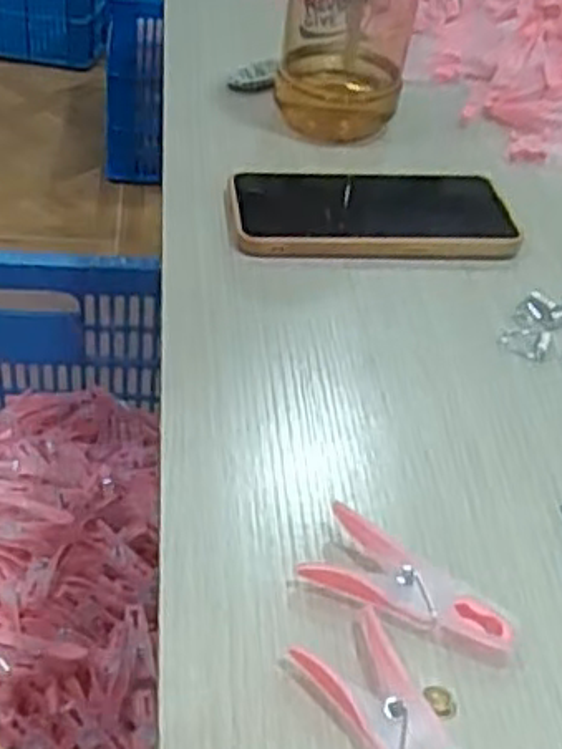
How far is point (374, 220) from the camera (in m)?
0.526
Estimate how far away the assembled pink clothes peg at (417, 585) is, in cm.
33.9
